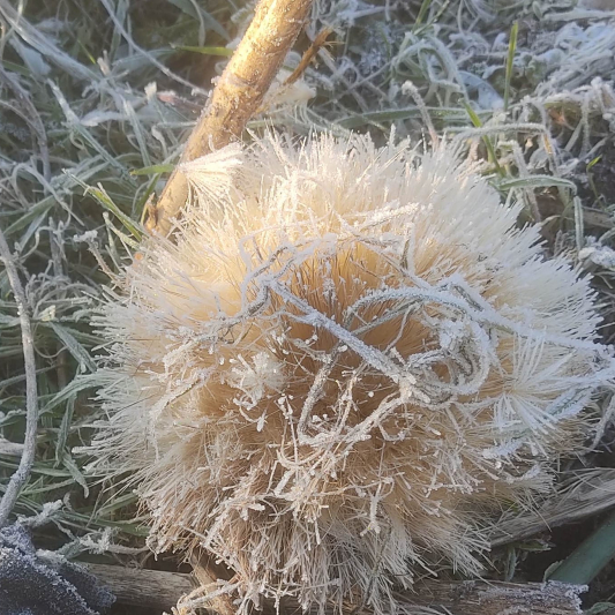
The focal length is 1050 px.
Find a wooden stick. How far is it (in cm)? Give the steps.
Pixel: (427, 594)
Edges: (81, 563), (583, 612)
Size in pixels = sqrt((583 - 81)^2 + (612 - 563)^2) = 504 px
Real size ≈ 12.2 cm
Distance = focal length * real size / size in pixels = 1050 * 12.2 / 504 = 25.4 cm
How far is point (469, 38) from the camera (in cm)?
32.6
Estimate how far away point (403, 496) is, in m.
0.240
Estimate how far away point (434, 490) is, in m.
0.238
